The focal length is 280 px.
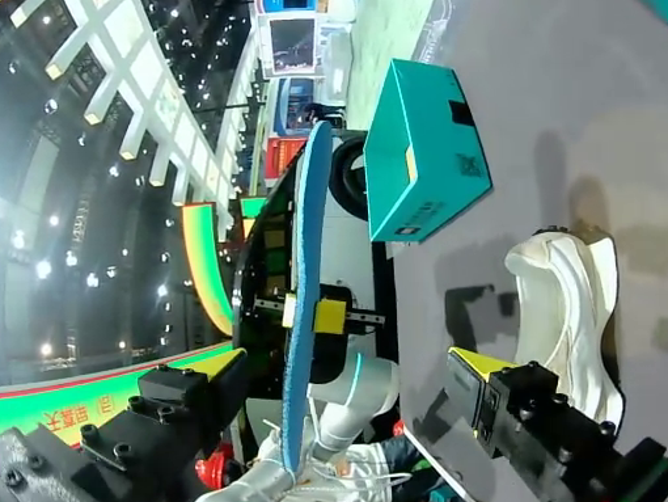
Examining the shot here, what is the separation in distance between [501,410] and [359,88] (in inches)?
231.73

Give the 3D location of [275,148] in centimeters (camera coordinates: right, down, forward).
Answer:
(-165.0, -285.4, 730.8)

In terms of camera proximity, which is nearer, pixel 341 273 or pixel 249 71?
pixel 341 273

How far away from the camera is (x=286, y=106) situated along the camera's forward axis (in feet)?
22.96

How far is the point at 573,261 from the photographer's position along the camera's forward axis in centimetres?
17.5

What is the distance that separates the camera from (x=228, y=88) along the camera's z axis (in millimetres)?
7188

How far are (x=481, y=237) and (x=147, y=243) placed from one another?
7.30 m

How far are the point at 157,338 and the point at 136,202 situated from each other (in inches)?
135.36

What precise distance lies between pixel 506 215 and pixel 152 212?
24.704 ft

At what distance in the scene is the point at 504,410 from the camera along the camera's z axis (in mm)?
60

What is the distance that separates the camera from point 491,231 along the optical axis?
410mm

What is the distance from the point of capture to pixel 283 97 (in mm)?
7000

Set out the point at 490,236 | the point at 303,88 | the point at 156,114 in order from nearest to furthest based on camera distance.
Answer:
the point at 490,236
the point at 156,114
the point at 303,88

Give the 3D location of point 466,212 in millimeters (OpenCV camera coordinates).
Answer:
(255, -74, 490)

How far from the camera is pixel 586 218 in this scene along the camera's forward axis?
210 millimetres

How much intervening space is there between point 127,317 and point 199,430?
277.60 inches

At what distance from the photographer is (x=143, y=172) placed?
5589 mm

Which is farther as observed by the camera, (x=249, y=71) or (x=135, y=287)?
(x=249, y=71)

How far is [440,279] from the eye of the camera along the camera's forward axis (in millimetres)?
617

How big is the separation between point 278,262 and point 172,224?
543.6 cm

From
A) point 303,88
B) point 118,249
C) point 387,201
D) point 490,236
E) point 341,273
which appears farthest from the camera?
point 303,88

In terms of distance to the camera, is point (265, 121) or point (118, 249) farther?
point (265, 121)

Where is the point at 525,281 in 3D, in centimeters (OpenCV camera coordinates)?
(18.5, 2.9, 22.1)
